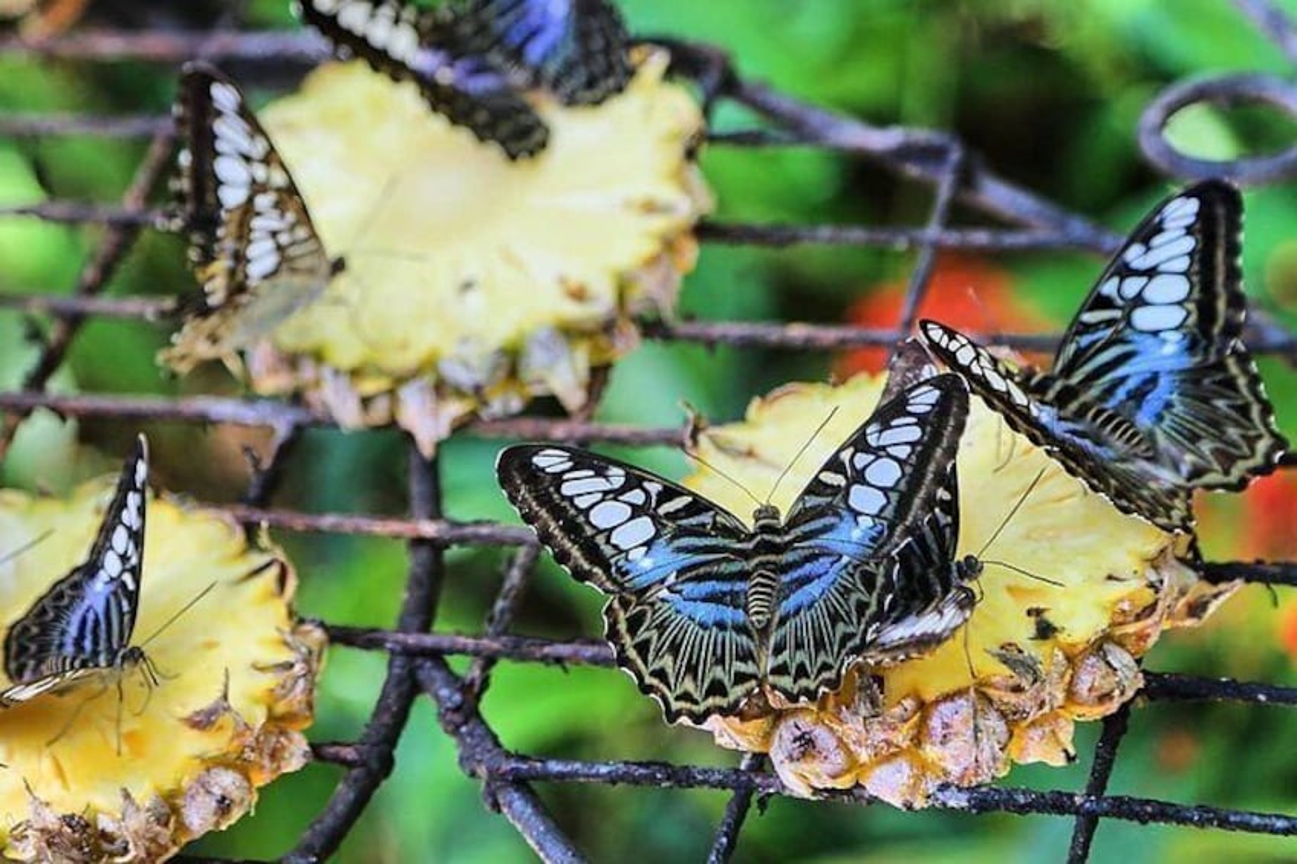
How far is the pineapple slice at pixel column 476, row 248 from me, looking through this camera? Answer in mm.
506 mm
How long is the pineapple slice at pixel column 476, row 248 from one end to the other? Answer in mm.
100 mm
